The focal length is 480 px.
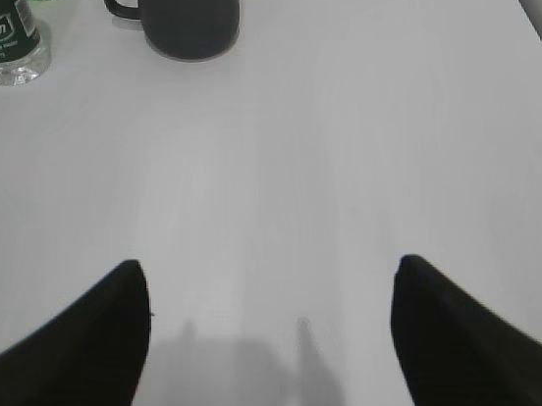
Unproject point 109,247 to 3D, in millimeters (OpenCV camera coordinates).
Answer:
(-105, 29, 317)

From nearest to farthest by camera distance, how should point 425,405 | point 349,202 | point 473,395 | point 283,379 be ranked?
1. point 473,395
2. point 425,405
3. point 283,379
4. point 349,202

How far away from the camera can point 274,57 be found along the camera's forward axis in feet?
1.43

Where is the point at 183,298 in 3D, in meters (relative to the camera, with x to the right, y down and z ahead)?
(-0.054, 0.059, 0.299)

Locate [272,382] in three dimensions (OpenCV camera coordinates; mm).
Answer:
(1, 101, 273)

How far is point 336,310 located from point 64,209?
19.4 centimetres

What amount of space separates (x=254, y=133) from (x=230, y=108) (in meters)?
0.04

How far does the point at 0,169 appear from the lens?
35.1cm

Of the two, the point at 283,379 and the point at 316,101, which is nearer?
the point at 283,379

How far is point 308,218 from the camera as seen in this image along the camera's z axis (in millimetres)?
336

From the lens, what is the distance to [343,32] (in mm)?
459

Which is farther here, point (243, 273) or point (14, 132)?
point (14, 132)

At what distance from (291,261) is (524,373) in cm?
24.5

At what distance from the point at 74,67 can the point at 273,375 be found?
309 millimetres

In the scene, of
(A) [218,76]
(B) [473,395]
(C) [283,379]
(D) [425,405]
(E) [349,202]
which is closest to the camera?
(B) [473,395]

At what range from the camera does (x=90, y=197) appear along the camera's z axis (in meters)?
0.34

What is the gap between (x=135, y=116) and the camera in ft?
1.27

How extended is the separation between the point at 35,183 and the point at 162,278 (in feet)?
0.40

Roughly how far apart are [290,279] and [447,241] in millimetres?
113

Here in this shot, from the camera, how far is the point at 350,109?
0.40 meters

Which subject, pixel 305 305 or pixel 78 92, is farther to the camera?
pixel 78 92

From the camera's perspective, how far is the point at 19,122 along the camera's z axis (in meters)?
0.38

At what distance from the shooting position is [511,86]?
1.385 ft
